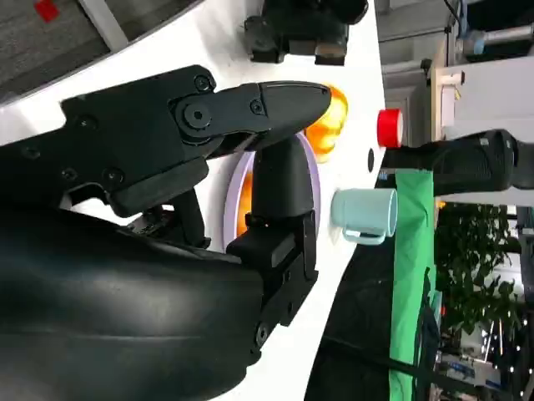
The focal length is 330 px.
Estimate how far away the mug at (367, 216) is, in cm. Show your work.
True size ~ 11.5 cm
Edges: (330, 216), (396, 216)
Size in pixels = 396 - 330 = 66 px
Distance from the camera = focal length * true size / size in pixels = 330 * 11.5 / 66 = 57.5 cm
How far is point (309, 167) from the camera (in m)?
0.413
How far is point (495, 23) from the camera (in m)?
1.930
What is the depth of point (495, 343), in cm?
460.6
